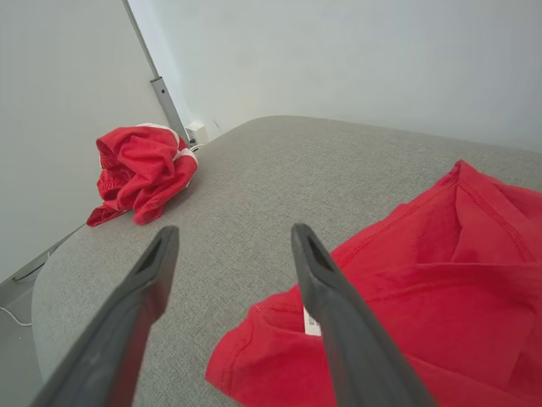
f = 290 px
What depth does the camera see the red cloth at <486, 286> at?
Approximately 156 mm
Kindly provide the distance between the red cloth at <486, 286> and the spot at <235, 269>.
Approximately 166 mm
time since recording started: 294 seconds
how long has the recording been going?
294 seconds
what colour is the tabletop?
grey
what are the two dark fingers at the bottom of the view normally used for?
gripping and picking things up
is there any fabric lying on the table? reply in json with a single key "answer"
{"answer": "yes"}
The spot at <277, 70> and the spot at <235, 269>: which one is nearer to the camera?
The spot at <235, 269>
